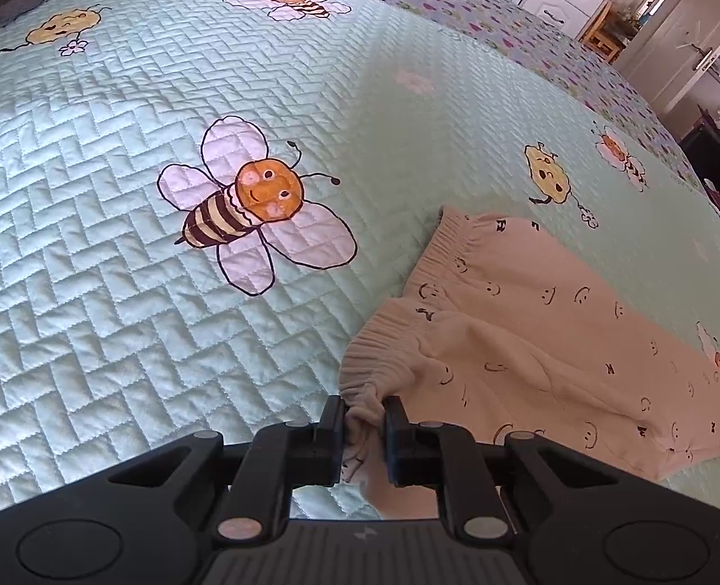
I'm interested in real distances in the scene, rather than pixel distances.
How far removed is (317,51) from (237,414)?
391mm

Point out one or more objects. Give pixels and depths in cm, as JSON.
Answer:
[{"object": "beige smiley-print fabric trousers", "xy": [543, 347], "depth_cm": 26.6}]

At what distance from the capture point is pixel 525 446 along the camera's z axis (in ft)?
0.28

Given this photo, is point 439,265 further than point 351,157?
No

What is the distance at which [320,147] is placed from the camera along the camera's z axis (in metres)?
0.31

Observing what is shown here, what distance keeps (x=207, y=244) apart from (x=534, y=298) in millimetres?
224

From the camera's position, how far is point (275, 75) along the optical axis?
1.174 ft

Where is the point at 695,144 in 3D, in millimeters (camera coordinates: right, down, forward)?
(1456, -668, 1314)

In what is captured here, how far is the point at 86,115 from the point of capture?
25.5 centimetres

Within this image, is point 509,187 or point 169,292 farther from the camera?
point 509,187

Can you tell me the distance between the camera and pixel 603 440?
9.69 inches

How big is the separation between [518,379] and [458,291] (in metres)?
0.07

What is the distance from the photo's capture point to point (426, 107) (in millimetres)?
418

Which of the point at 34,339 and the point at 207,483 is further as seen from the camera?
the point at 34,339

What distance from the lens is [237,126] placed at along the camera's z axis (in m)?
0.30

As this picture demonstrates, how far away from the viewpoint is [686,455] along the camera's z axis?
0.28m

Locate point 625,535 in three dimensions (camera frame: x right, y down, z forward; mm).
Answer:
(42, 38, 49)

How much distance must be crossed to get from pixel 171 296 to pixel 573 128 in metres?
0.63
